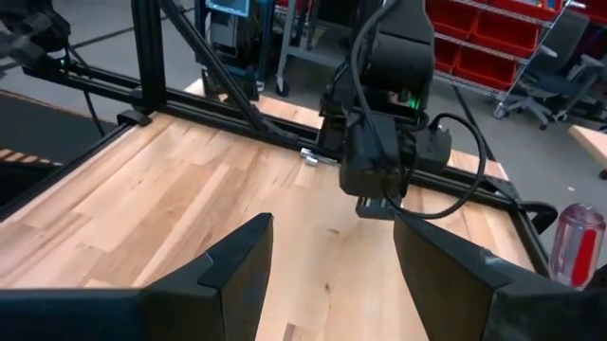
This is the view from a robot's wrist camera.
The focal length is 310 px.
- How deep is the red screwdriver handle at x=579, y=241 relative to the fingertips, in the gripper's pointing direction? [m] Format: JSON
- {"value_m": 0.104}
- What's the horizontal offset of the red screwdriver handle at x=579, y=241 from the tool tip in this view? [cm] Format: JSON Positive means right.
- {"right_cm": 20.0}
